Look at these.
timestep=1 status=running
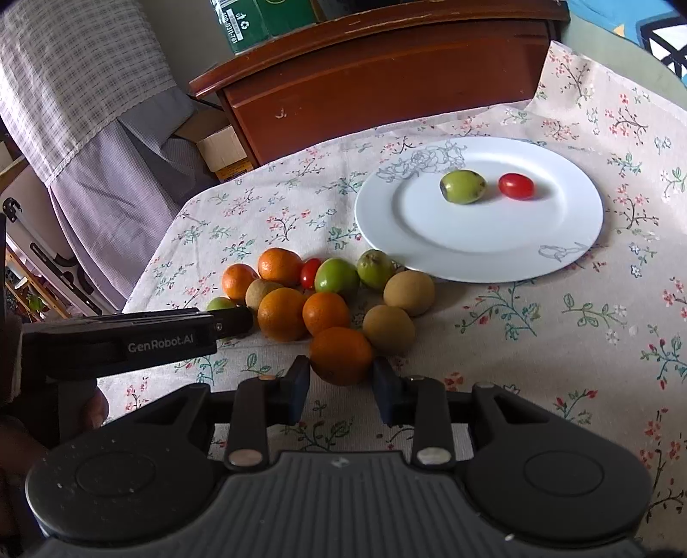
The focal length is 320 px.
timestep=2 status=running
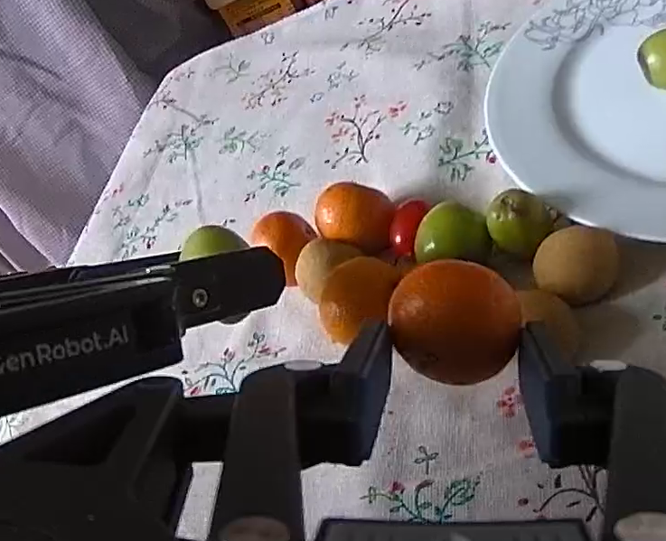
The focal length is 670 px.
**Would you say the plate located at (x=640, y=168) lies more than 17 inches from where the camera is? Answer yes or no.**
no

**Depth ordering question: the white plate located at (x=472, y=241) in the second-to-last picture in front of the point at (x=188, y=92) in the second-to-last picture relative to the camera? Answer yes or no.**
yes

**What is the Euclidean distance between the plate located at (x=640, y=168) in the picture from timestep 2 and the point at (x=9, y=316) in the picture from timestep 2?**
The distance separating the plate located at (x=640, y=168) in the picture from timestep 2 and the point at (x=9, y=316) in the picture from timestep 2 is roughly 8.8 inches.

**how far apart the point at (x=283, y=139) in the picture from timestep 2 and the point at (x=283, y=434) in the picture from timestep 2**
The point at (x=283, y=139) in the picture from timestep 2 and the point at (x=283, y=434) in the picture from timestep 2 sit about 12.7 inches from each other.

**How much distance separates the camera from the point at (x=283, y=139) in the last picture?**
The camera is separated from the point at (x=283, y=139) in the last picture by 15.3 inches.

